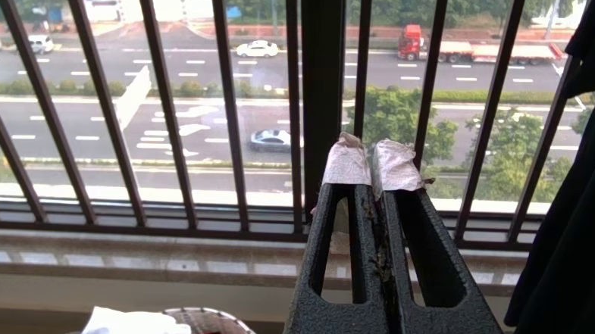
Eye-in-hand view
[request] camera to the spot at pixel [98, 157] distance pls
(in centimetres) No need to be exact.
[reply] Approximately 114 centimetres
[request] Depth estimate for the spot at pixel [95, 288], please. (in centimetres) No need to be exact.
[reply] Approximately 125 centimetres
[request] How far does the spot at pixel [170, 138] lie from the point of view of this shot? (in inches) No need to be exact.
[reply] Approximately 41 inches
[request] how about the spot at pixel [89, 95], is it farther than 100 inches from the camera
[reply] No
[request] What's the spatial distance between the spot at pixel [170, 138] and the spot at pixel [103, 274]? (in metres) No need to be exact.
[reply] Approximately 0.41 metres
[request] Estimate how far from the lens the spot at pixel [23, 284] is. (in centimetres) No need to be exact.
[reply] Approximately 126 centimetres
